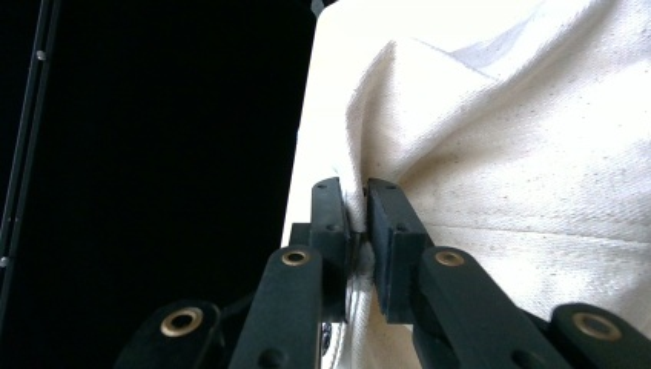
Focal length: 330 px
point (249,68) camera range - 46.7 inches.
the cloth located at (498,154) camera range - 6.6 inches.
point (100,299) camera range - 37.0 inches.
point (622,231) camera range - 5.7 inches.
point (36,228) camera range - 33.0 inches.
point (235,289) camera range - 47.6 inches.
